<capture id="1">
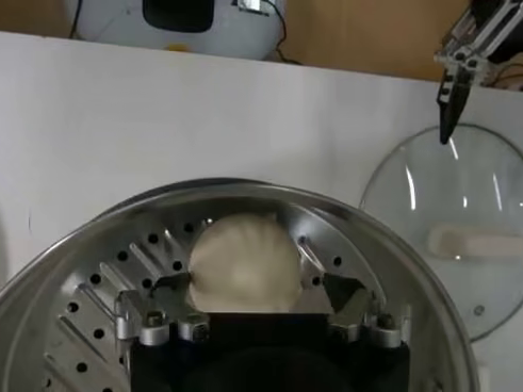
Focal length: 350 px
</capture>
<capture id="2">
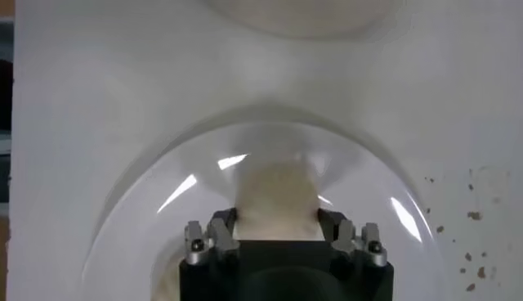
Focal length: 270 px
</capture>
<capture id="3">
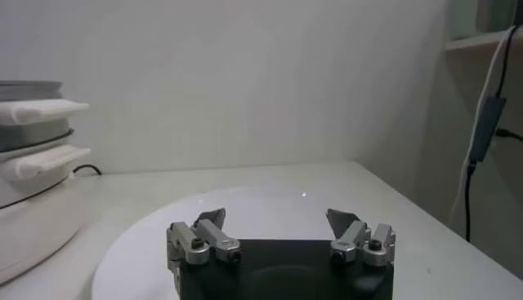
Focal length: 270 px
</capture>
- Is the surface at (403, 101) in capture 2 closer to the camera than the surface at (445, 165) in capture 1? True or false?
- True.
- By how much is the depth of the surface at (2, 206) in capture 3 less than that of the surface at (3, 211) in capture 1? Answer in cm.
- 4.7 centimetres.
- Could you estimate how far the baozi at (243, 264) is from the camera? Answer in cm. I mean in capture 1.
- About 23.0 centimetres.
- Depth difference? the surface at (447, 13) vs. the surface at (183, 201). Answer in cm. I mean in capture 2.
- About 6.5 centimetres.
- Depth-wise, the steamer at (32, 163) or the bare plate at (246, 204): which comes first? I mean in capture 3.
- The steamer.
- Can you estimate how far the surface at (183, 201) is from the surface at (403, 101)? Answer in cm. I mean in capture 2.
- About 24.7 centimetres.
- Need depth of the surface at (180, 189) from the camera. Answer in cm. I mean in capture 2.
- About 23.8 centimetres.
